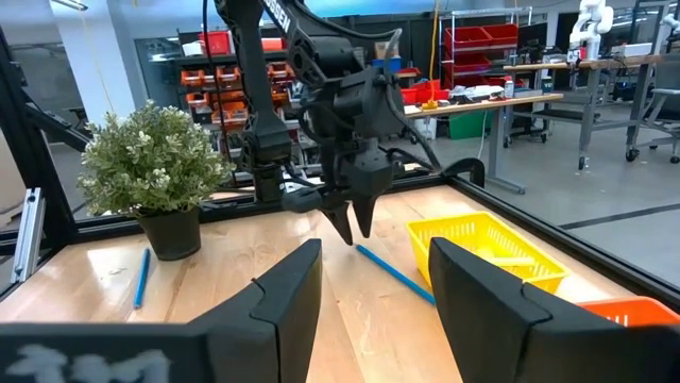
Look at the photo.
Is the blue pencil located at 421,292 less than 500 mm away from the gripper tips or not? Answer: Yes.
Estimate how far the potted plant sits to the left or right of the gripper tips. Measure in millimetres. Answer: Left by 247 mm.
Along the gripper's forward direction, how far do the fingertips have left to the potted plant? Measure in millimetres. Answer: 312 mm.
